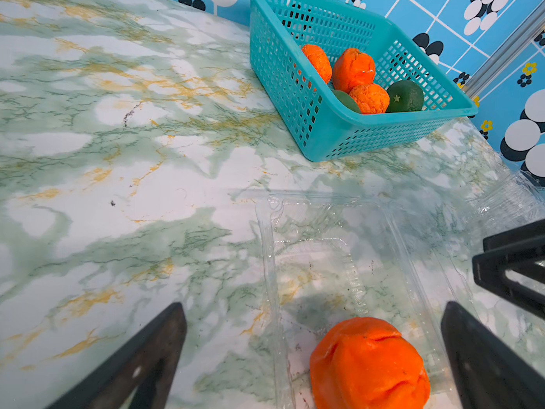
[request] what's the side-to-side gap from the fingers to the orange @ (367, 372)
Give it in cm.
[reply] For the orange @ (367, 372): 3.4 cm right.
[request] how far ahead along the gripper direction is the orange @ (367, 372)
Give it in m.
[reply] Estimated 0.024 m.
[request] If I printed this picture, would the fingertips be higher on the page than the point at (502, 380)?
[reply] Yes.
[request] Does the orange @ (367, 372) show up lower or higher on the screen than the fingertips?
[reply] The orange @ (367, 372) is lower in the shot.
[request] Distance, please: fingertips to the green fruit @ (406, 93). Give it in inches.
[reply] Around 17.3 in, I'd say.
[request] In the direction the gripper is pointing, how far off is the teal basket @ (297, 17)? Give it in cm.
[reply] About 40.3 cm.
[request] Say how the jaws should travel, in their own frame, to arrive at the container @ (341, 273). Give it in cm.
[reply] Shift 3.2 cm right, 11.4 cm down and 12.2 cm forward.
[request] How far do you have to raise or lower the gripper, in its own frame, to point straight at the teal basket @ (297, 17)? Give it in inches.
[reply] Go 3.9 in up.
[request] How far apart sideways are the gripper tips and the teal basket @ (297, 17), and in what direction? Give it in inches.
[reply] Estimate: 0.7 in left.
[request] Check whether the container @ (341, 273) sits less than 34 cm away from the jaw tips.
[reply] yes
